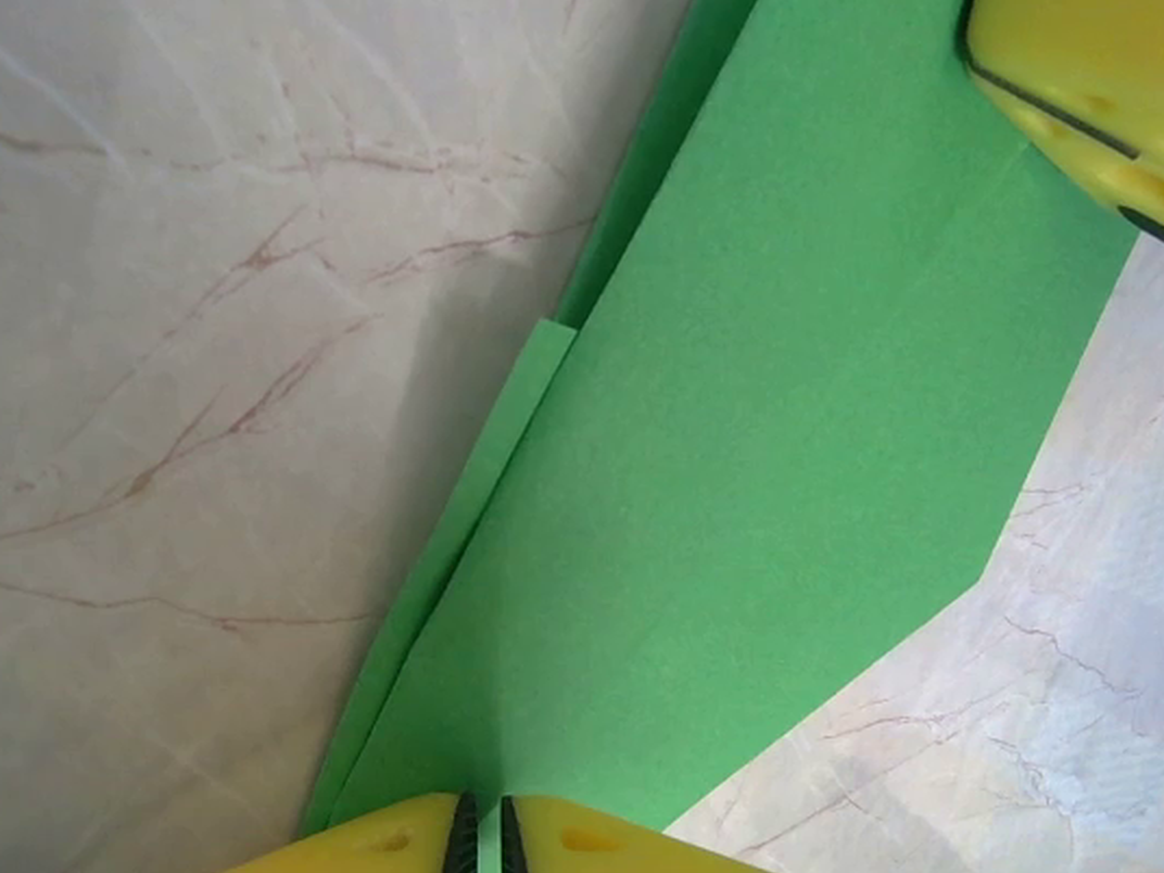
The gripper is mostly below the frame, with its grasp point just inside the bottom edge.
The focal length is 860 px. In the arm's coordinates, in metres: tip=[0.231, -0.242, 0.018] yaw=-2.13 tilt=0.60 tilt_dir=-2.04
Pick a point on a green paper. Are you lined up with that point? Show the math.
Green paper: pixel (772, 459)
Going straight down, the gripper lands at: (472, 826)
Error right in the image: about 0.041 m
Error up in the image: about 0.036 m
Image right, in the arm's axes = (cos(yaw), sin(yaw)) = (cos(-2.13), sin(-2.13)) = (-0.531, -0.848)
Image up, in the arm's axes = (-sin(yaw), cos(yaw)) = (0.848, -0.531)
Move = error right * image right + error up * image up = 0.041 * (-0.531, -0.848) + 0.036 * (0.848, -0.531) = (0.009, -0.054) m
Target = tip + move = (0.231, -0.242) + (0.009, -0.054) = (0.240, -0.296) m
Length of the move = sqrt(0.009^2 + (-0.054)^2) = 0.055 m
Lined up (within 0.02 m)? 0.055 >= 0.02, so no
